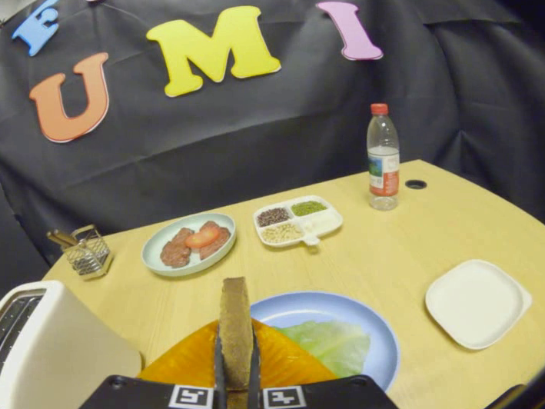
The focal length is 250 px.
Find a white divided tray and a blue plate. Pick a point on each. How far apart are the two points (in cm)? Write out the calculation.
White divided tray: pixel (299, 221), depth ≈ 46.0 cm
Blue plate: pixel (362, 317), depth ≈ 22.2 cm
Gap in the image plane ≈ 11.3 cm
Depth gap = 46.0 - 22.2 = 23.8 cm
Straight-line distance = √(gap in the image plane² + depth gap²) = √(11.3² + 23.8²) = 26.3 cm
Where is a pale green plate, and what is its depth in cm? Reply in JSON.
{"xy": [187, 243], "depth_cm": 47.6}
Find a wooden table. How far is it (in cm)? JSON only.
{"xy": [437, 223], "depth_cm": 34.8}
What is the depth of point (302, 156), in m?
0.728
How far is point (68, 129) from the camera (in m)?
0.606
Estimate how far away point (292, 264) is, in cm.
37.4
